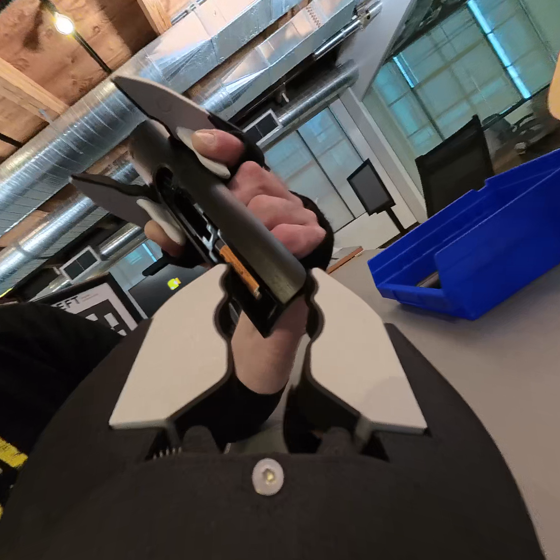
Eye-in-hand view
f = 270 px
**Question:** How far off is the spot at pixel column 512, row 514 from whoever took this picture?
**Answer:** 0.049 m.

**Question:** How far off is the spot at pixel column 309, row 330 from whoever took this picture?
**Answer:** 0.106 m.

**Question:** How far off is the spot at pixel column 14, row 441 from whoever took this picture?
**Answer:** 0.238 m.

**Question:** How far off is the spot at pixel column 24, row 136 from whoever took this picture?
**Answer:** 2.671 m.

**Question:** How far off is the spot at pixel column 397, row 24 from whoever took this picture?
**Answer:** 3.390 m.

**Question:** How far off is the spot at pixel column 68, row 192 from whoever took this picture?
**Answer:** 3.280 m.

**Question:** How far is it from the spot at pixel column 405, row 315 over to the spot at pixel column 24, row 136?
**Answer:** 3.847 m.

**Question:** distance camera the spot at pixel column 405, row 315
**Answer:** 0.477 m.

